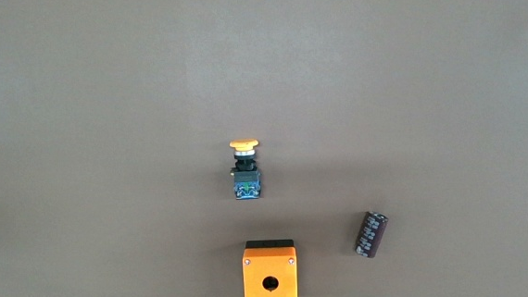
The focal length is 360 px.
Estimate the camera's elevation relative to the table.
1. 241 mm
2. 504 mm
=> 2.
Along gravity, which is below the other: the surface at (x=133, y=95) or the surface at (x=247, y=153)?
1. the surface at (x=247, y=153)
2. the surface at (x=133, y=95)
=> 2.
